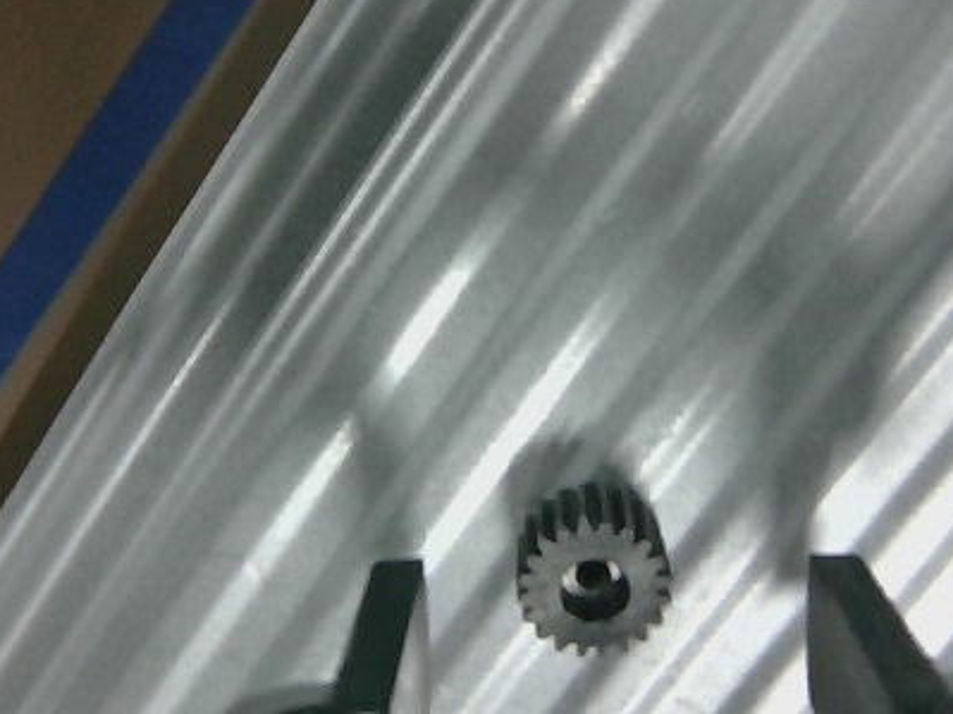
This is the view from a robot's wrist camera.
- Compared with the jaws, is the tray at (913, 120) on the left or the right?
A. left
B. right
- B.
